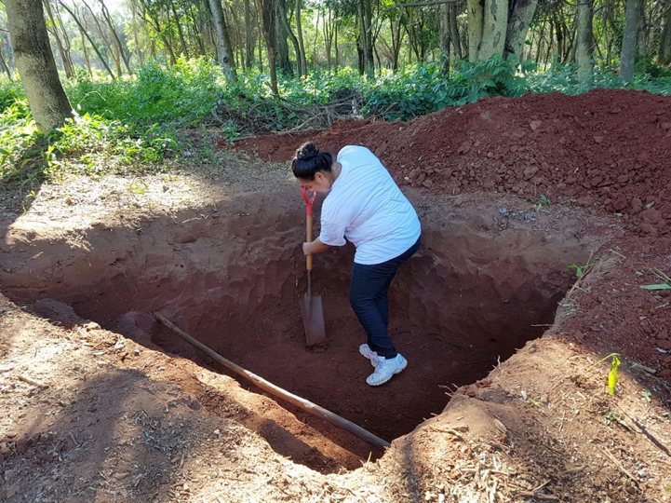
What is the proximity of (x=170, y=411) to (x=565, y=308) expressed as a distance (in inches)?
96.8

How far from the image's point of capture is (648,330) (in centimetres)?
247

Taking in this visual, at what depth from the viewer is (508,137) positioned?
436cm

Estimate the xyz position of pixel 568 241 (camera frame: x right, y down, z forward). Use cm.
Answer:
(187, -8, 350)

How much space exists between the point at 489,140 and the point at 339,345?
2578mm

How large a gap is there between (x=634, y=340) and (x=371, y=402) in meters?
2.08

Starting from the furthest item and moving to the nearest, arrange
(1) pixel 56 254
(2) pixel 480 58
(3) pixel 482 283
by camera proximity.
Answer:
(2) pixel 480 58 > (3) pixel 482 283 > (1) pixel 56 254

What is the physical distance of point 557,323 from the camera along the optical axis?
2.73 m

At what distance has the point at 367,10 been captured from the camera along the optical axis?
14969 mm

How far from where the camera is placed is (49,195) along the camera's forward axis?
3928 mm

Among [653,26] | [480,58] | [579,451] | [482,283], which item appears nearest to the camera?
[579,451]

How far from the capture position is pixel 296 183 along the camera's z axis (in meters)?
4.73

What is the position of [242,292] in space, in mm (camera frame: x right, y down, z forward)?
(-910, 396, 4258)

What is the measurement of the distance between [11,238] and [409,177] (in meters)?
3.52

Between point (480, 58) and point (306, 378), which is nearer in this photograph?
point (306, 378)

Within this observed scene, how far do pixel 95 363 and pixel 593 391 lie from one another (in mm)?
2642

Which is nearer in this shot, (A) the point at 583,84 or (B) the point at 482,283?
(B) the point at 482,283

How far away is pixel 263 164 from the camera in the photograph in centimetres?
536

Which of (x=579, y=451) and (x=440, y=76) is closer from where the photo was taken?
(x=579, y=451)

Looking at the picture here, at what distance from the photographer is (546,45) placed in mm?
28047

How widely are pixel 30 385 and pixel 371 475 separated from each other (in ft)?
5.83

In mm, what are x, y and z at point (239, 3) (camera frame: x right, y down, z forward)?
(-4398, -11379, 19984)

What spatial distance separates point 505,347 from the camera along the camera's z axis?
389 centimetres
